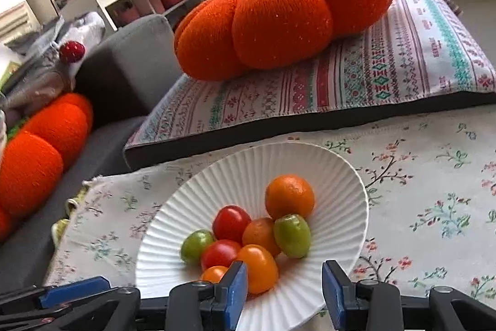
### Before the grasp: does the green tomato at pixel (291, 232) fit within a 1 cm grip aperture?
No.

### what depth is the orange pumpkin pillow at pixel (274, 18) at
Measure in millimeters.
That's 345 mm.

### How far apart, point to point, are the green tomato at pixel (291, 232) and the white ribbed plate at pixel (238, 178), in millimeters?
Approximately 115 mm.

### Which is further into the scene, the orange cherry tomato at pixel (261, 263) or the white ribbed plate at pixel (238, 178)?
That would be the white ribbed plate.

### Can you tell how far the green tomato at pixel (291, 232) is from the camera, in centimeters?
Somewhere near 25.7 cm.

